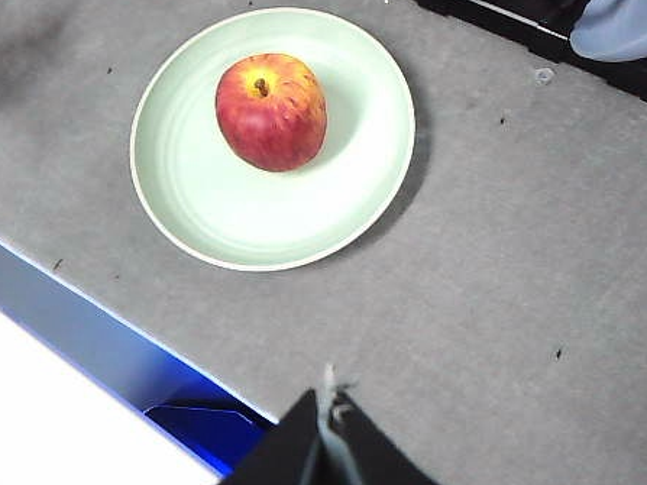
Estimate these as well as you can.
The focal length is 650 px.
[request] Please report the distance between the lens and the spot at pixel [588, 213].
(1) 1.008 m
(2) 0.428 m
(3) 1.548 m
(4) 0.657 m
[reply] (2) 0.428 m
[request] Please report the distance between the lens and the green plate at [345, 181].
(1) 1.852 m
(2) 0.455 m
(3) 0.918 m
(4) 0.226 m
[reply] (2) 0.455 m
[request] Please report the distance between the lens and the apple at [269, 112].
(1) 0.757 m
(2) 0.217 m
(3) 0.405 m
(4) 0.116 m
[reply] (3) 0.405 m
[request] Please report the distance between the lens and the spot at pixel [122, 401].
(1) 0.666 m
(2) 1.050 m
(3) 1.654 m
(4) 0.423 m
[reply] (4) 0.423 m
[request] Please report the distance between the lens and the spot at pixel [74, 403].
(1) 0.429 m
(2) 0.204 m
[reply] (1) 0.429 m
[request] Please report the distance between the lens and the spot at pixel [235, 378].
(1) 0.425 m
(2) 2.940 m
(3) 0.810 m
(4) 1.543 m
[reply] (1) 0.425 m
